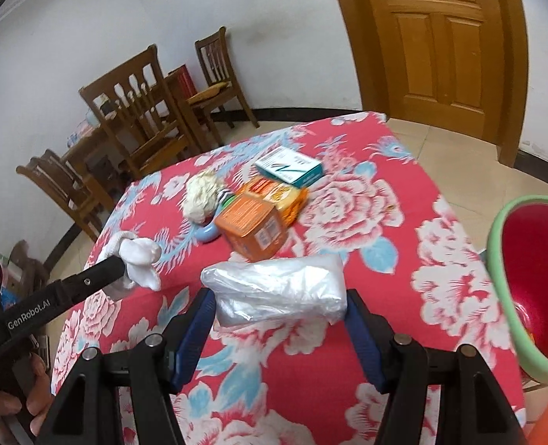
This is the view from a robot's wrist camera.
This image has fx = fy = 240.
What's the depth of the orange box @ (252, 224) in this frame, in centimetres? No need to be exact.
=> 20 centimetres
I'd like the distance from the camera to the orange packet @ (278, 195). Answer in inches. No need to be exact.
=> 10 inches
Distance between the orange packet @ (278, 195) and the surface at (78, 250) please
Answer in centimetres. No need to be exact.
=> 233 centimetres
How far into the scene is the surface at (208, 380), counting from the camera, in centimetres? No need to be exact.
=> 16 centimetres
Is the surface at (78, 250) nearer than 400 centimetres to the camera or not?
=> yes
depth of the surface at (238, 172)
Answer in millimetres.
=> 365 millimetres
